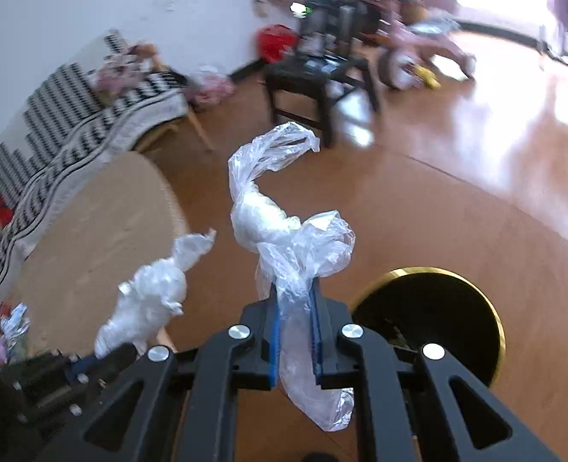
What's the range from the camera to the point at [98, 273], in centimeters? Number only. 27.9
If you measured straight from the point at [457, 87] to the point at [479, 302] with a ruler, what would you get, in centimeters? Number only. 127.1
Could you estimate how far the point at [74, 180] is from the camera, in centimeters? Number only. 82.3
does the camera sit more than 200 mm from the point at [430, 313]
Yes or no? Yes
